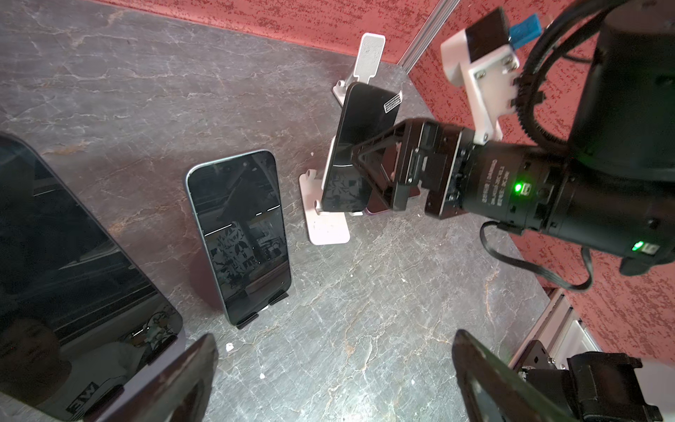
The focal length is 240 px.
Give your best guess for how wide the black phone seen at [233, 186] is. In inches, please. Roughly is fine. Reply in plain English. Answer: My estimate is 3 inches.
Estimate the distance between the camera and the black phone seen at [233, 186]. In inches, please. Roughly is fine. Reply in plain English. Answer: It's 7 inches away.
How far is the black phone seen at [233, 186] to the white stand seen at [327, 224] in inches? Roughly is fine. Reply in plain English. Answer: 7 inches
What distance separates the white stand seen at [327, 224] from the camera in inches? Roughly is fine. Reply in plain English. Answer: The white stand seen at [327, 224] sits about 14 inches away.
